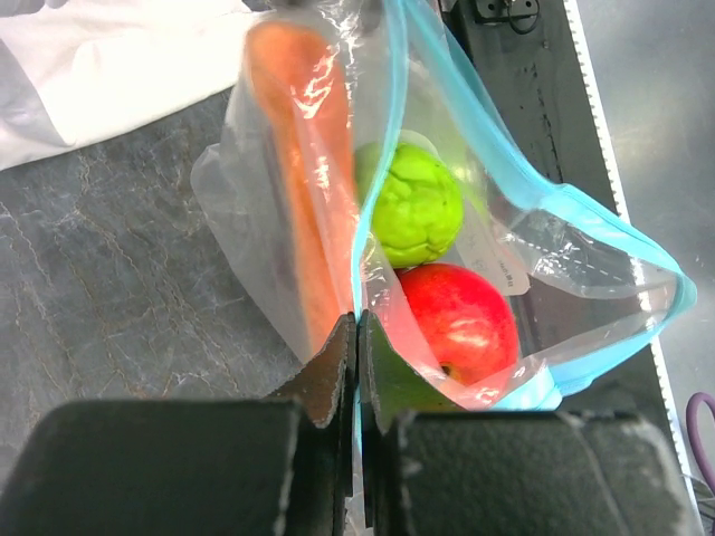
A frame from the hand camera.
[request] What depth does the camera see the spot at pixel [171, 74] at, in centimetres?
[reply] Approximately 33 centimetres
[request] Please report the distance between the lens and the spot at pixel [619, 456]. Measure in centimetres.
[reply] Approximately 3 centimetres
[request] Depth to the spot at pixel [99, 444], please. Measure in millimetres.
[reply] Approximately 32 millimetres
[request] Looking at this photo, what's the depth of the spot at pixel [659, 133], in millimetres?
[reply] Approximately 444 millimetres
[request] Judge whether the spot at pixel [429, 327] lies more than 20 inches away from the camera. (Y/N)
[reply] N
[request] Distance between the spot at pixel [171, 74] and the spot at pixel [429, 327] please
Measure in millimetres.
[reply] Approximately 282 millimetres
